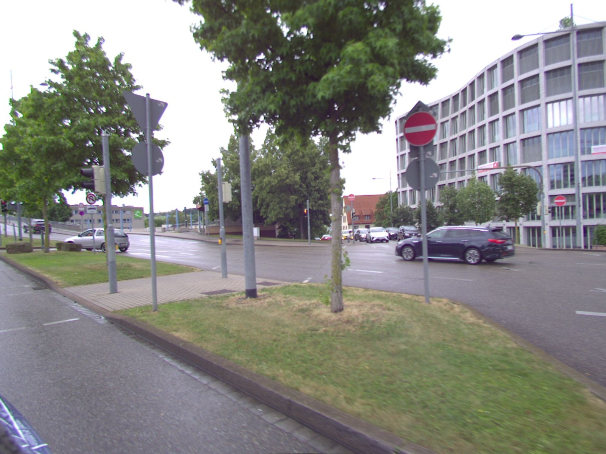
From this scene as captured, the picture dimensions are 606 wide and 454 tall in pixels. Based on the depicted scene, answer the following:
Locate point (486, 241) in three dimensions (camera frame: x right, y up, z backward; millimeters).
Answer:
(6771, -537, -13845)

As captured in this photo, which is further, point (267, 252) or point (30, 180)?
point (267, 252)

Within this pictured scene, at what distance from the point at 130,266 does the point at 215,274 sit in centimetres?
353

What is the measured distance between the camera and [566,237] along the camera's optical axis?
44.2m

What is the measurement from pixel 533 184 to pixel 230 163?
26410 millimetres

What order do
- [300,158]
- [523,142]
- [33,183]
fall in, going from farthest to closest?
[523,142], [300,158], [33,183]

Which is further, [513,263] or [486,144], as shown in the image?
[486,144]

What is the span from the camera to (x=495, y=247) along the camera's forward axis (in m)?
13.9

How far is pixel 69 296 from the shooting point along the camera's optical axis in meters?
8.46

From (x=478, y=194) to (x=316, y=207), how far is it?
15.4 metres

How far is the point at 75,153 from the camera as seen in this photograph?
1280cm

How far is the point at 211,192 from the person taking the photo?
123 feet

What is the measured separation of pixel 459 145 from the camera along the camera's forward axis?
61.2m

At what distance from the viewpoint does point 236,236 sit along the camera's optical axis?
136ft

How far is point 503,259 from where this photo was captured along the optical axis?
1338 cm

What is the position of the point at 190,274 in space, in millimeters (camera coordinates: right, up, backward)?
(-3736, -1545, -12630)

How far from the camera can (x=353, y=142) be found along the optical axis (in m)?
5.61

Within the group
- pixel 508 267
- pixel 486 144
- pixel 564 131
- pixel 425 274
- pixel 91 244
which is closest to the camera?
pixel 425 274

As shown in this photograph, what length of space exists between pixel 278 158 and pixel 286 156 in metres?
1.22

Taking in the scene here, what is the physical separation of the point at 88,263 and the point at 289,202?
67.9ft

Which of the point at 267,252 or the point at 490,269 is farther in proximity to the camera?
the point at 267,252

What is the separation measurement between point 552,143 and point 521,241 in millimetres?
39777

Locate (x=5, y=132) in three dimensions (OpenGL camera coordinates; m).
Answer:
(-14.26, 4.39, -18.28)
